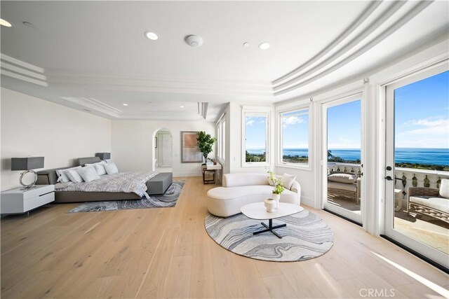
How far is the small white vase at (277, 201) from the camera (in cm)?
256.4
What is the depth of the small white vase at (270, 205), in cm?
242.0
